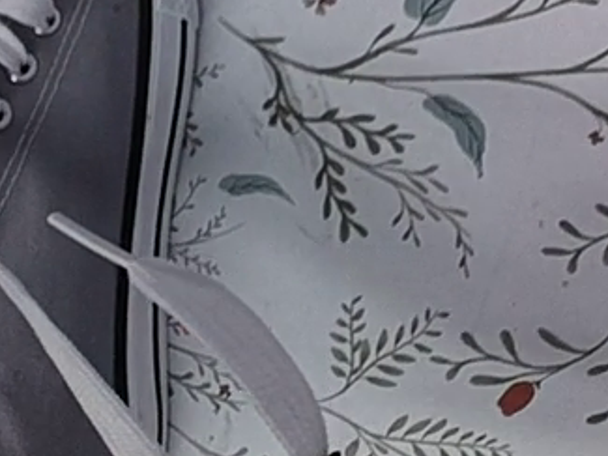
Find the real distance, not the image one, between pixel (603,290) and pixel (195,51). In inches, please. Tell me briefly.

Straight-line distance, pixel (603,290) to pixel (195,51): 5.8 inches.

Find the real distance, not the image one, between pixel (580,361) and pixel (457,376). In inches, please. Tell me briefly.

Straight-line distance, pixel (580,361) to pixel (457,376): 1.3 inches.

Find the real distance, not the image one, between pixel (397,314) and pixel (580,348). In inches, please. Tell me briefly.

Straight-line distance, pixel (397,314) to pixel (580,348): 2.0 inches.

